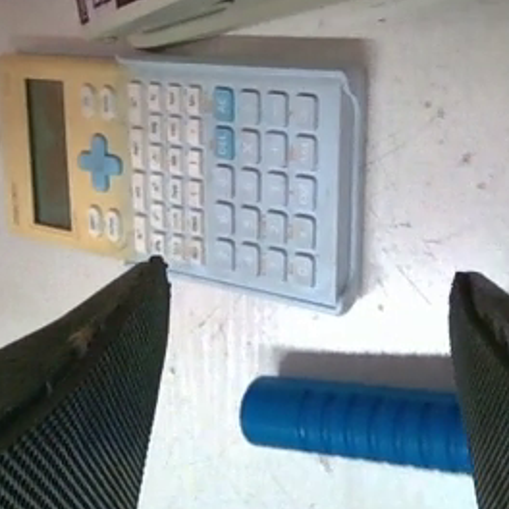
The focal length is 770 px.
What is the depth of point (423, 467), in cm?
23.7
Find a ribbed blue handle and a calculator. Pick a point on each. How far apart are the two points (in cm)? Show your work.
Ribbed blue handle: pixel (317, 417), depth ~ 25.1 cm
Calculator: pixel (214, 166), depth ~ 25.9 cm
Gap across the image ~ 9.0 cm
Depth gap = 25.9 - 25.1 = 0.8 cm
Total distance = sqrt(gap across the image**2 + depth gap**2) = sqrt(9.0**2 + 0.8**2) = 9.0 cm
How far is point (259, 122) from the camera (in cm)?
24.9
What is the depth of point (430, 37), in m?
0.231
